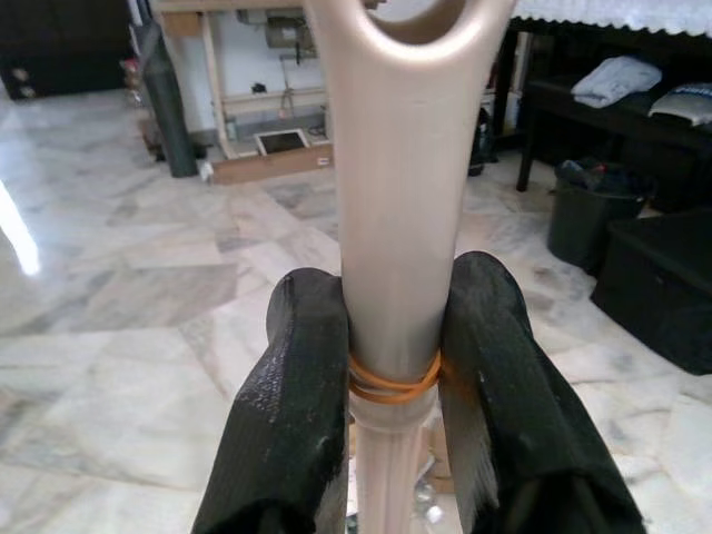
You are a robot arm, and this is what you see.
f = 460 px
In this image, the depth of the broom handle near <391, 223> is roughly 0.07 meters.
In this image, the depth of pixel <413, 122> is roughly 0.06 meters.
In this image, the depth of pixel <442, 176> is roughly 0.07 meters.
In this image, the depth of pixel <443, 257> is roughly 0.08 meters.
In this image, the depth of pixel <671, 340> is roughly 1.05 meters.
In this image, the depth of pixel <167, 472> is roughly 0.88 meters.
